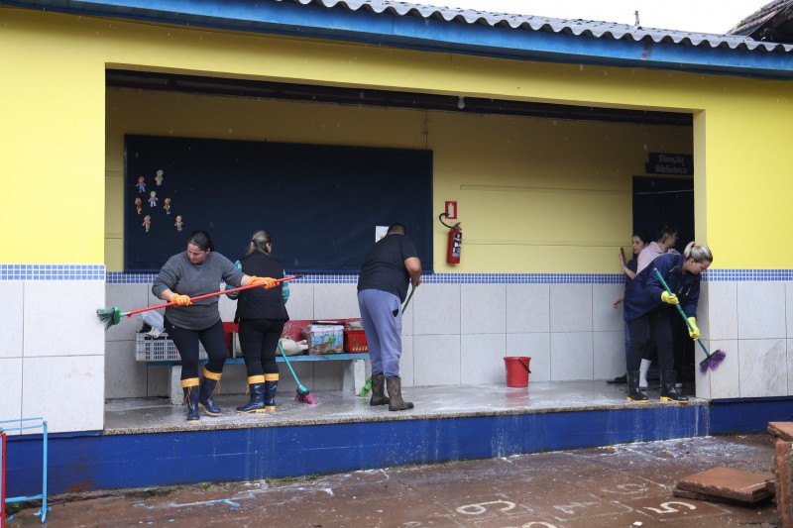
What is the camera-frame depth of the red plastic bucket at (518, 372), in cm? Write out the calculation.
Edge pixels: (517, 356), (517, 388)
Real span across the line of sight ≈ 34.4 cm
Span in pixels = 388 - 356 = 32 px
Focal length ≈ 840 px
Distance from the camera = focal length · real span / span in pixels = 840 · 34.4 / 32 = 903.0 cm
